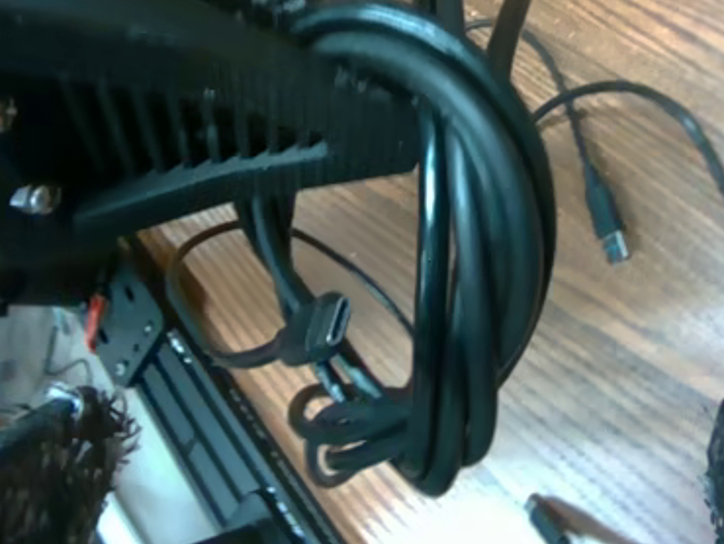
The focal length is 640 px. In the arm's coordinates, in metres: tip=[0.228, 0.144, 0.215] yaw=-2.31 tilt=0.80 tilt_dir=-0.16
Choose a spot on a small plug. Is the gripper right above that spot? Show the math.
Small plug: at (599, 198)
Going straight down, the gripper lands at: (425, 424)
Offset right in the image ≈ -0.026 m, ignoring height (the point only appears right of the landing spot because of the viewpoint)
Offset up in the image ≈ 0.078 m
Image right, in the arm's axes = (cos(yaw), sin(yaw)) = (cos(-2.31), sin(-2.31)) = (-0.674, -0.739)
Image up, in the arm's axes = (-sin(yaw), cos(yaw)) = (0.739, -0.674)
Move = offset right * image right + offset up * image up = -0.026 * (-0.674, -0.739) + 0.078 * (0.739, -0.674) = (0.075, -0.033) m
New position = tip + move = (0.228, 0.144) + (0.075, -0.033) = (0.303, 0.111) m
Length of the move = sqrt(0.075^2 + (-0.033)^2) = 0.082 m
Lined up (within 0.02 m)? 0.082 >= 0.02, so no
